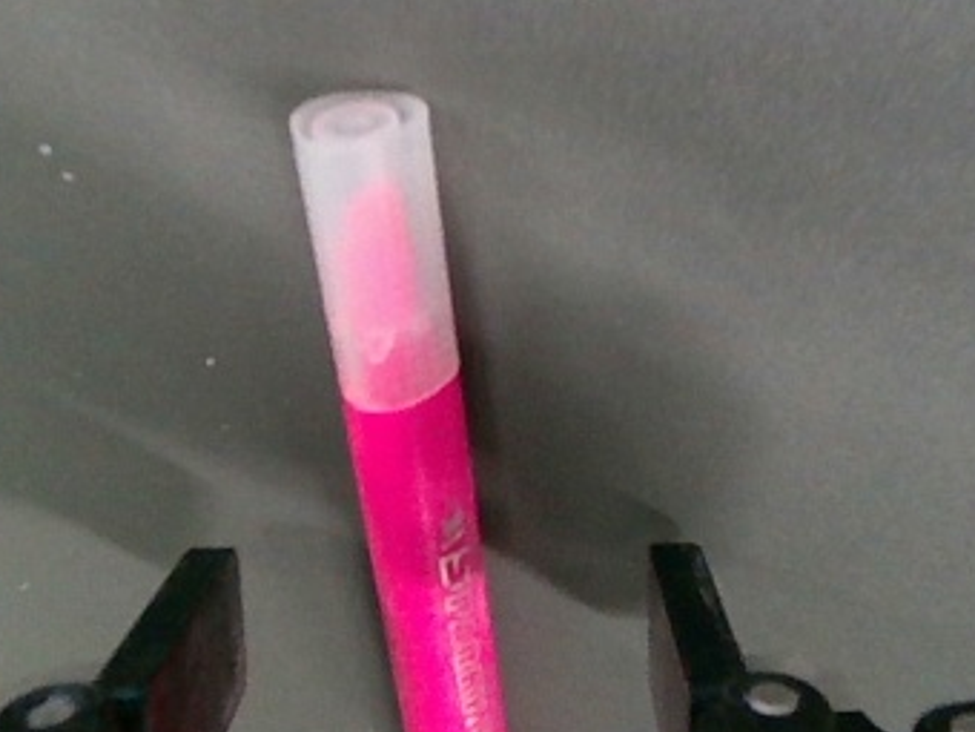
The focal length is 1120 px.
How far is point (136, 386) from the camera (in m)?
0.155
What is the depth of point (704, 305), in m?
0.137
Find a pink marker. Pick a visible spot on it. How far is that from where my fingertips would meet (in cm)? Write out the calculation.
Where the fingertips would meet: pixel (446, 648), depth ≈ 16.4 cm
Pink marker: pixel (365, 144), depth ≈ 12.7 cm
Ahead = object depth - fingertip depth = 12.7 - 16.4 = -3.7 cm
Right of the fingertips ≈ -0.7 cm
Down from the fingertips ≈ -7.2 cm
Total distance = √(ahead² + right² + down²) = √((-3.7)² + (-0.7)² + (-7.2)²) = 8.1 cm
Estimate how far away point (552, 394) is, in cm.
14.7
